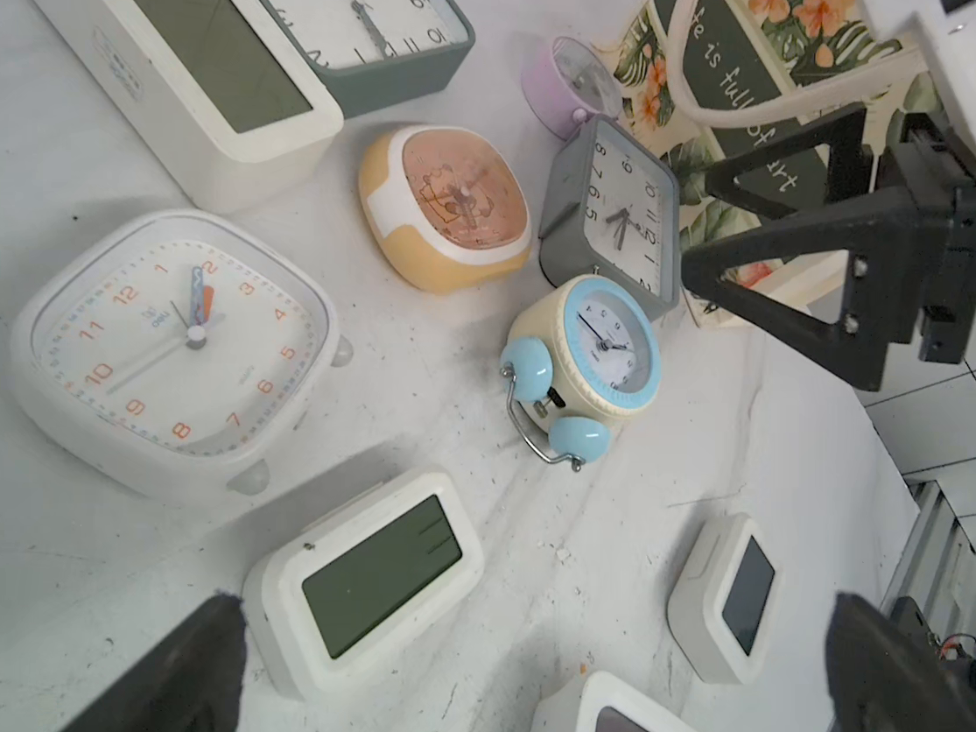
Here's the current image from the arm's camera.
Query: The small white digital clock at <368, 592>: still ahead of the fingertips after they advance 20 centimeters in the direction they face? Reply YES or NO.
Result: NO
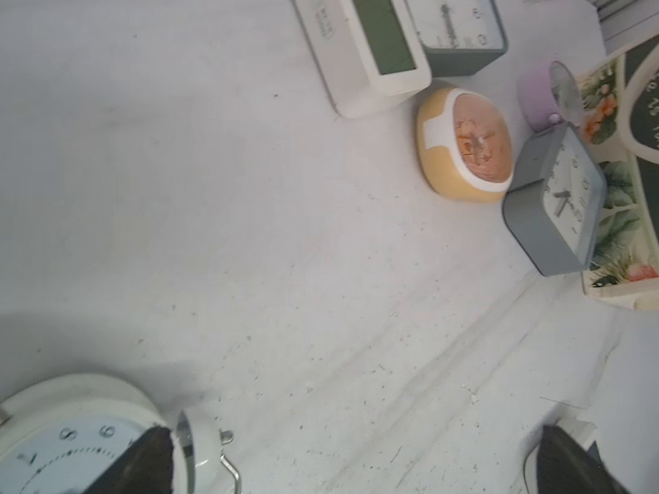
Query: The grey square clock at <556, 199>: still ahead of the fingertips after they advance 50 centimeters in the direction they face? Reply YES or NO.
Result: NO
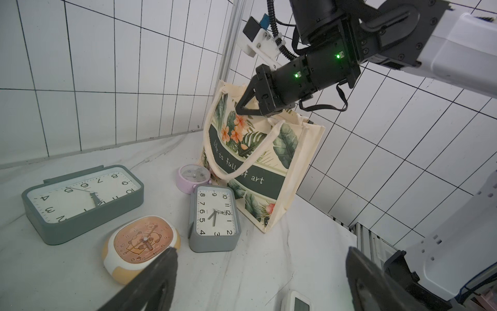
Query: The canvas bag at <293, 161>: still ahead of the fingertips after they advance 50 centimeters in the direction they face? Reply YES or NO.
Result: NO
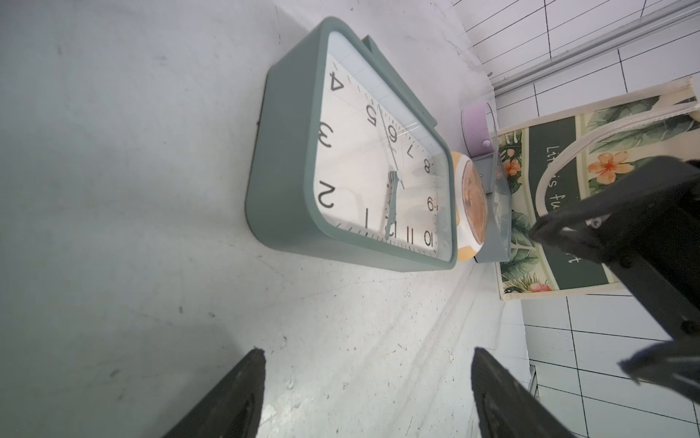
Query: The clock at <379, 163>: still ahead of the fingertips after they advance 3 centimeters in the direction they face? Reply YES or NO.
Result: YES
